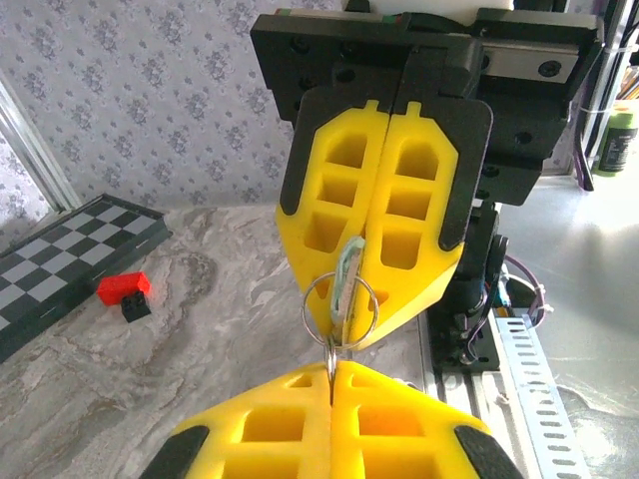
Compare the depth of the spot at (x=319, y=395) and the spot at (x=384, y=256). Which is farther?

the spot at (x=384, y=256)

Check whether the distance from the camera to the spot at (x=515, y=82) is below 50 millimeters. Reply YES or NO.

NO

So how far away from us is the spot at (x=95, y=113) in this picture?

roughly 731 millimeters

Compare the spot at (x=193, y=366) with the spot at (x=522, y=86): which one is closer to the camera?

the spot at (x=522, y=86)

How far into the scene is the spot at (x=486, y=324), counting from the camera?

roughly 451 millimeters

